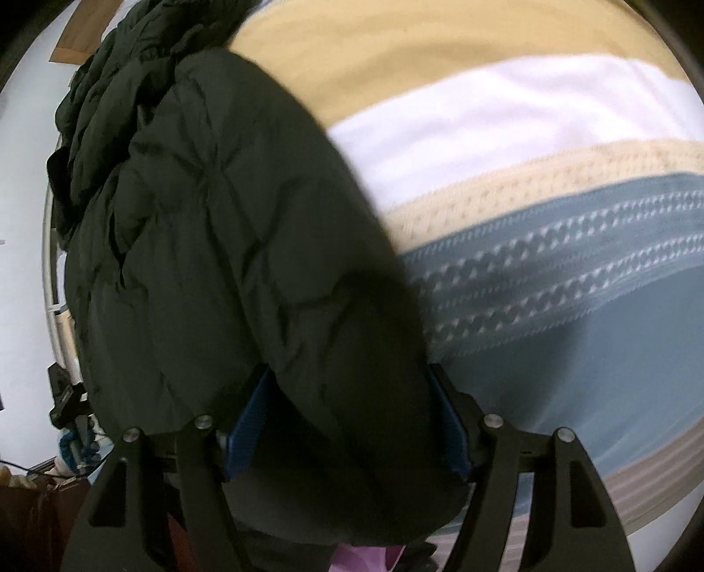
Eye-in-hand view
how far away is the spot at pixel (x=455, y=159) from the camera in this shot
Answer: 11.0 cm
Checking: how far is the spot at pixel (x=487, y=390) from my camera right now?
Answer: 10.9 cm
What is the depth value of the spot at pixel (x=403, y=223)?
Answer: 12.4 cm
Estimate depth: the spot at pixel (x=442, y=250).
Answer: 11.7 cm
how far away is the spot at pixel (x=308, y=413) from the camera in this shot
Answer: 10.1 cm
Is the spot at pixel (x=224, y=124) less than 9 cm from the camera? True or false?
Answer: False
Let me know the depth of the spot at pixel (x=355, y=170).
Answer: 13.1 cm
